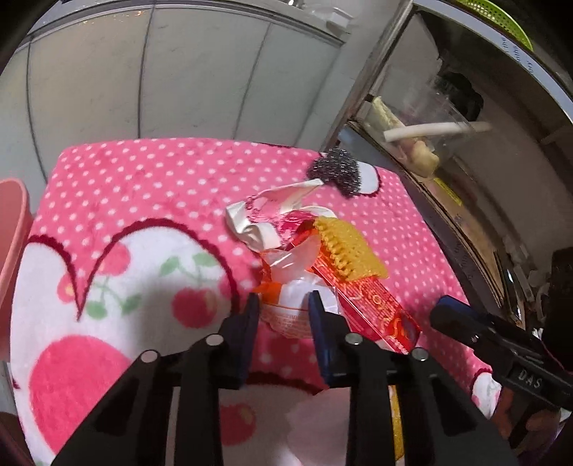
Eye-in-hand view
What distance is the surface at (404,275) from the camera at? Answer: about 227 mm
Range to the surface at (237,121)? Answer: about 784 mm
From the camera, how far is the surface at (281,373)? Answer: about 128 mm
Please estimate how far the surface at (375,306) lies from the surface at (271,431). Answer: about 117 mm
how far away is the surface at (184,262) from the camera in this shot Answer: about 149 mm
From where this photo was taken, how far away is the surface at (375,306)? Answer: about 156 mm
Find the distance between the surface at (271,431) and the camera. Answer: about 101 mm
So how far away from us is the surface at (338,189) in this picture? Answer: about 274 mm
